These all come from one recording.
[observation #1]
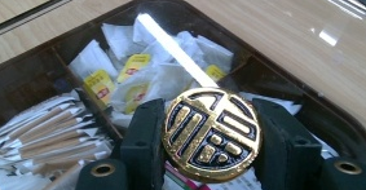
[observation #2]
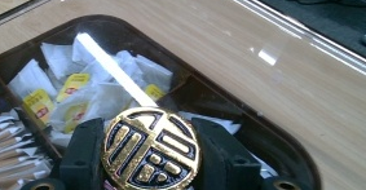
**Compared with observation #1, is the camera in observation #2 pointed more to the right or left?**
right

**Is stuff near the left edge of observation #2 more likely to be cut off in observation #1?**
no

